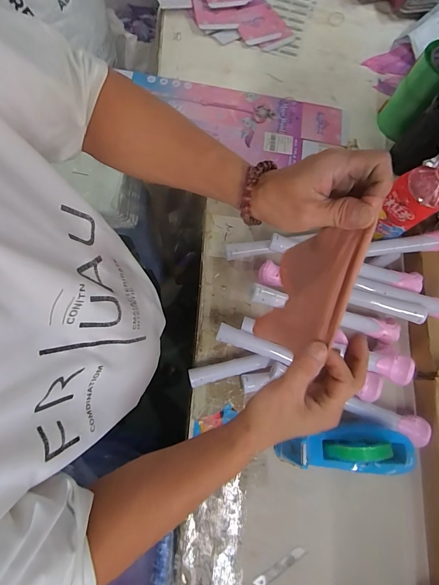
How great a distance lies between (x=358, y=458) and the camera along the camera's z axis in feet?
1.529

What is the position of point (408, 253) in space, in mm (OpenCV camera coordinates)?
(390, -79, 647)

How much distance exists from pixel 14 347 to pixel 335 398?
256mm

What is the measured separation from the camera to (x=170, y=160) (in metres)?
0.303

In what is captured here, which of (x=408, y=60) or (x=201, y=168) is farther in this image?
(x=408, y=60)

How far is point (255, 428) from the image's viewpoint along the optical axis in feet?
0.910

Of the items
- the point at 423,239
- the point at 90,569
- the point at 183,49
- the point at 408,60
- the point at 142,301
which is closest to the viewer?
the point at 90,569

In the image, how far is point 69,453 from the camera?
258 mm

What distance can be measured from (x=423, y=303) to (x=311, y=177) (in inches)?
18.66

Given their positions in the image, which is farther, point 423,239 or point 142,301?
point 423,239

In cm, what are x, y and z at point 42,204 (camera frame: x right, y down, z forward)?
(-14.4, -7.1, 24.9)

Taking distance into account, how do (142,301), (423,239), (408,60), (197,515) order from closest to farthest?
(142,301)
(197,515)
(423,239)
(408,60)

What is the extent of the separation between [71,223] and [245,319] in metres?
0.361

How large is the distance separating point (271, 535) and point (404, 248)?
1.965ft

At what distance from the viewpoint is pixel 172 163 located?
11.98 inches

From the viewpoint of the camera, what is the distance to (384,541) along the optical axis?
0.523 metres

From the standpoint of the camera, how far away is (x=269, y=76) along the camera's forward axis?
2.638 feet

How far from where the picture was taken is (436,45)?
667mm

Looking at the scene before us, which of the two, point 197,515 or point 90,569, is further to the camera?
point 197,515

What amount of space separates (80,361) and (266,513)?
1.555 ft

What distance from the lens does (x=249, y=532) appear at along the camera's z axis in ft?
1.707

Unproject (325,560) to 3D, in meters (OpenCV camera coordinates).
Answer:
(0.184, 0.472, 0.518)

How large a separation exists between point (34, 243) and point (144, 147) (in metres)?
0.144
